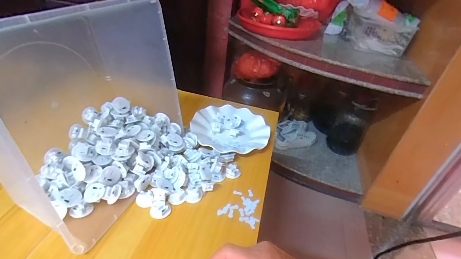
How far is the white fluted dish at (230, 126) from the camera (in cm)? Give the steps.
Opposite edges: (189, 127), (270, 131)
Actual span ≈ 19.2 cm
Span in pixels = √((270 - 189)² + (131 - 127)²) = 81 px
Focal length ≈ 260 px
Depth = focal length · actual span / span in pixels = 260 · 19.2 / 81 = 61.6 cm
